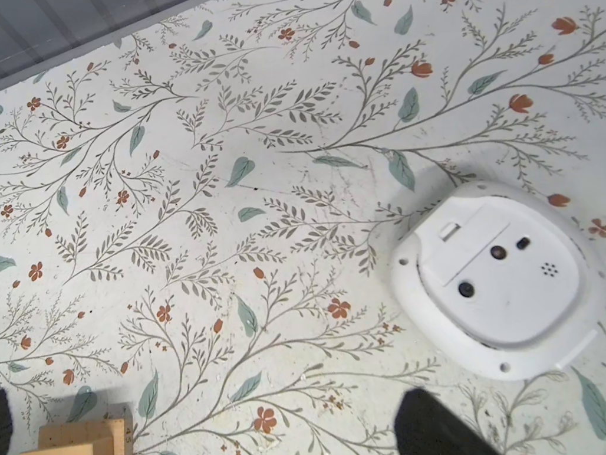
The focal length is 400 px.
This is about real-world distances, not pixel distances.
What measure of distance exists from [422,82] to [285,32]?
0.136 meters

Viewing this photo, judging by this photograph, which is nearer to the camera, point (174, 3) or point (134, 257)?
point (134, 257)

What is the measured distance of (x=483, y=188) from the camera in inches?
11.23

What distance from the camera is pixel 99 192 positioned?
0.357 m

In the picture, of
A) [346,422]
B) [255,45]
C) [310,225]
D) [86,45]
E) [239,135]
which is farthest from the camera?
[86,45]

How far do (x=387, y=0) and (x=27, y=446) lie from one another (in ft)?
1.593

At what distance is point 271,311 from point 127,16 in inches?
14.76

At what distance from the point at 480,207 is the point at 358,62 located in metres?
0.165

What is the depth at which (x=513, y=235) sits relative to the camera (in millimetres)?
280

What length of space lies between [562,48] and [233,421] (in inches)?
14.40

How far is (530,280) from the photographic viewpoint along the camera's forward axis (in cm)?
27.3

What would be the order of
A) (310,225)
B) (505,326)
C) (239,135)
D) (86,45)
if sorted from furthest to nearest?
1. (86,45)
2. (239,135)
3. (310,225)
4. (505,326)

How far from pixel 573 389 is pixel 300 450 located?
0.546 feet

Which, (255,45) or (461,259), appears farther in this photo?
(255,45)

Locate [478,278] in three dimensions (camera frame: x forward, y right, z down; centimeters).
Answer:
(27.5, 9.9, 2.7)

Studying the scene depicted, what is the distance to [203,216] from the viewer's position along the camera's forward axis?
1.121 ft

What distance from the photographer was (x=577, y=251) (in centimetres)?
27.2

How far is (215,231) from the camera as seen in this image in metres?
0.337

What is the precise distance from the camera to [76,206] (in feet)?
1.162

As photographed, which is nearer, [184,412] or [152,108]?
[184,412]

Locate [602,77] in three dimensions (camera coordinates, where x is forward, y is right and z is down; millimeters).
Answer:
(347, 212, -107)

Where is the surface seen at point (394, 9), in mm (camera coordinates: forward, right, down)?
(383, 81, -190)

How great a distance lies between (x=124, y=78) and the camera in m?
0.393
